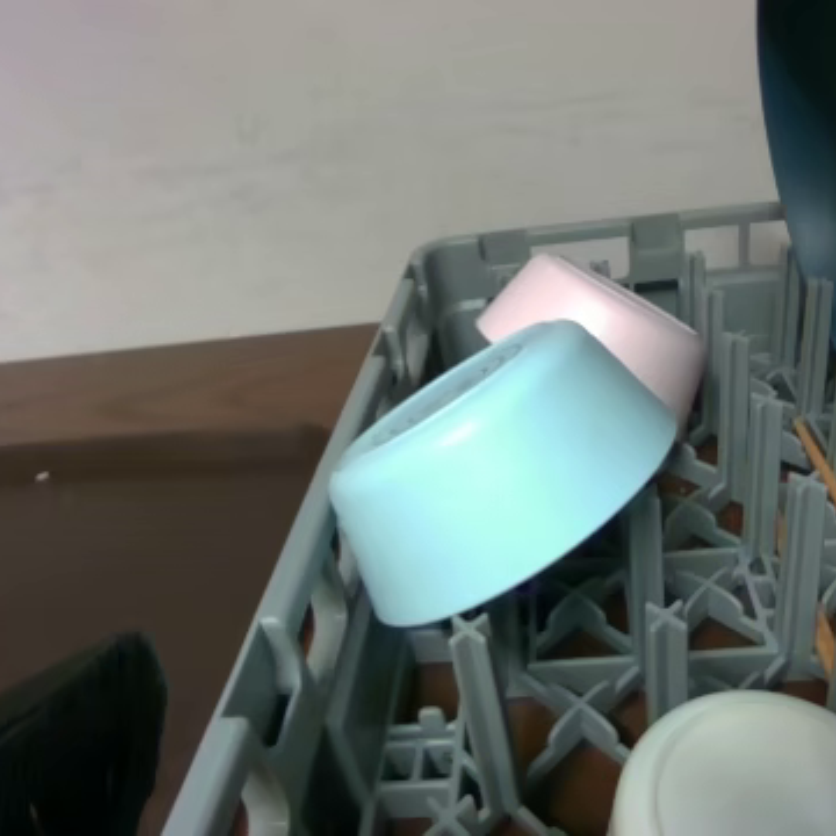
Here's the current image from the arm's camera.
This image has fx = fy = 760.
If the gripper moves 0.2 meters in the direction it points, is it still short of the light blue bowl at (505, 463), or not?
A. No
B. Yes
A.
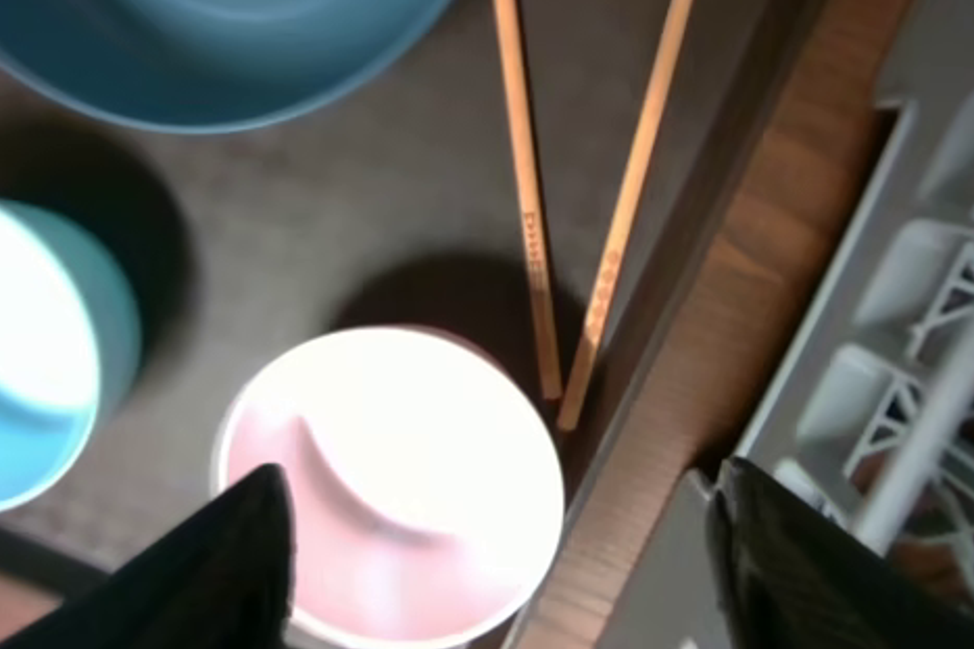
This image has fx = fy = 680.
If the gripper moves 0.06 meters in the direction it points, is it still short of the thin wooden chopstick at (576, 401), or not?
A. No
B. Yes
B.
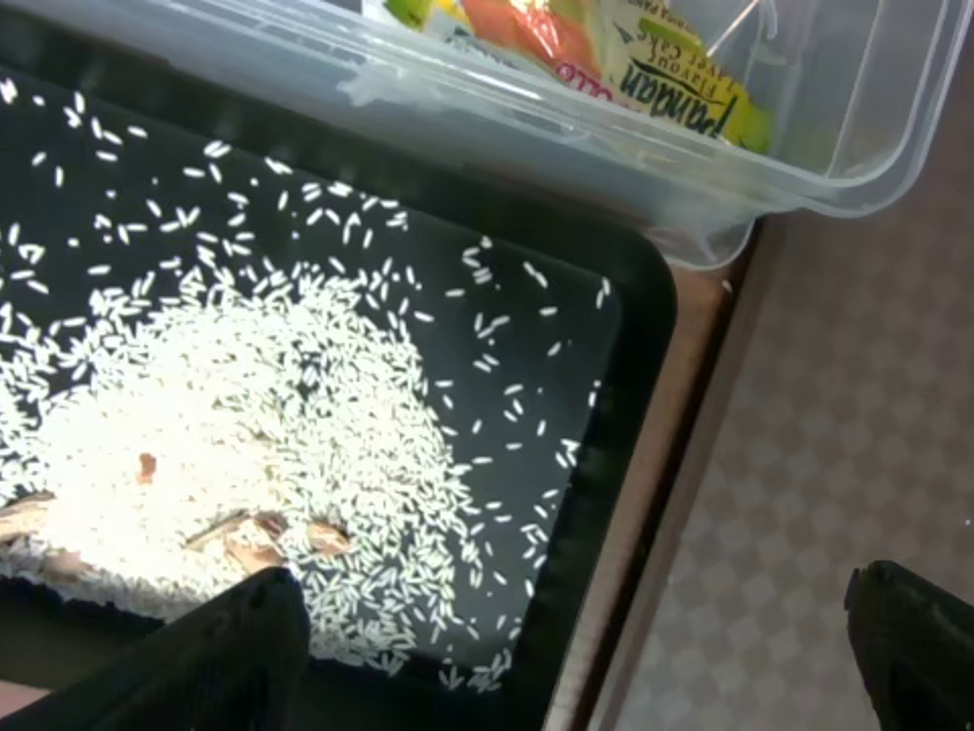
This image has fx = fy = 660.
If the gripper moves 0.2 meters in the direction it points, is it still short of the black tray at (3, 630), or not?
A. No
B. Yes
A.
